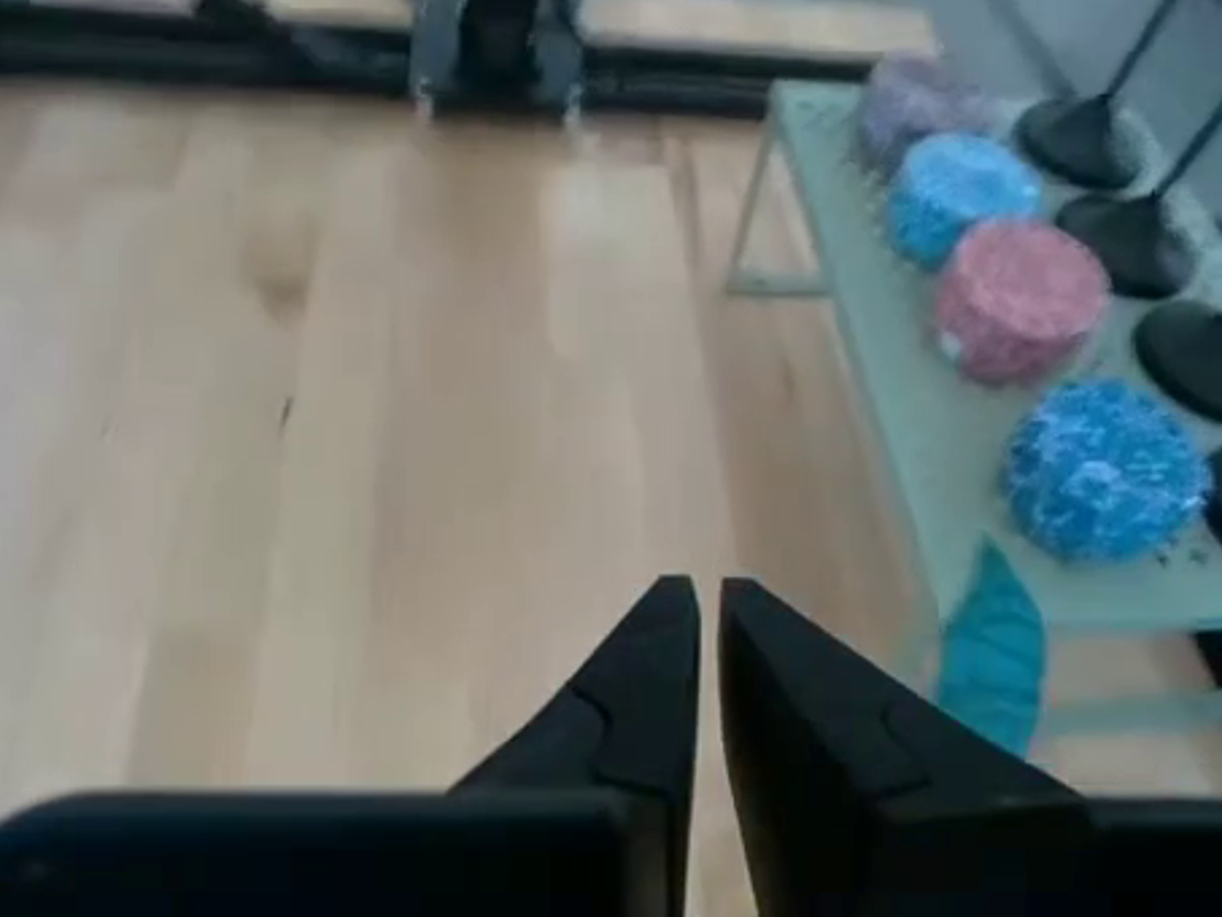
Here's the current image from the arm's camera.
Input: Please check if the round blue patterned tin at pixel (1107, 476)'s width goes beyond 12 cm. Write 1 for yes and 0 for no.
Output: 0
Input: what is distance of the round blue patterned tin at pixel (1107, 476) to the camera
(Unit: centimeters)
Output: Around 28.6 cm.
